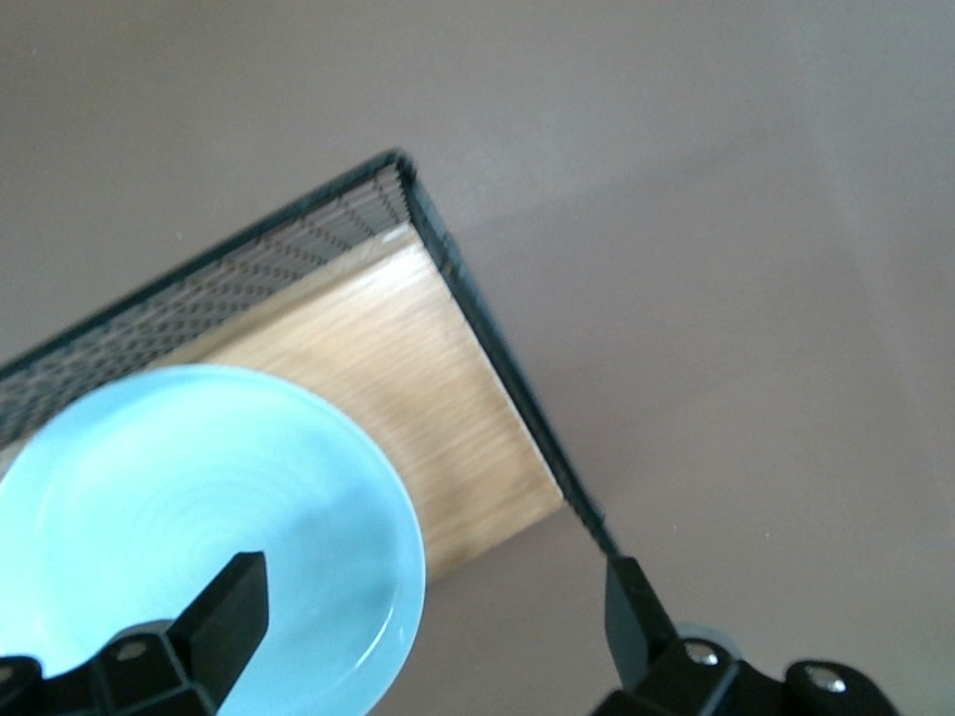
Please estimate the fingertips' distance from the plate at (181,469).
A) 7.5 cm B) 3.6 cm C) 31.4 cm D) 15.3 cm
D) 15.3 cm
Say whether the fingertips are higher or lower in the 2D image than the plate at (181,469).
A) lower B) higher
A) lower
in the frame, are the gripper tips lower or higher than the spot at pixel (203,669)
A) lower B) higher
B) higher
